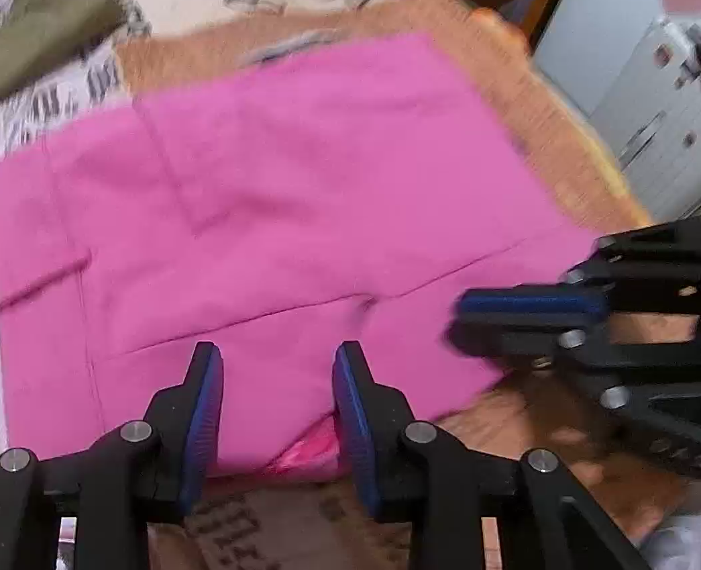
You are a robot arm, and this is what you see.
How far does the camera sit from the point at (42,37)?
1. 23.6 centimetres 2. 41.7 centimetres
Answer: 1.
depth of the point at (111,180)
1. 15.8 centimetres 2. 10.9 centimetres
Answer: 1.
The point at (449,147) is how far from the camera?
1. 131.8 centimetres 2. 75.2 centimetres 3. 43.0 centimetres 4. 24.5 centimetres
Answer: 4.
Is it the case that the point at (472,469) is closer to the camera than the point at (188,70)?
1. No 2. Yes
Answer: 2.
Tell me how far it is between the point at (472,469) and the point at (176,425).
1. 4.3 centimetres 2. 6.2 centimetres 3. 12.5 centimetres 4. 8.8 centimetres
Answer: 2.
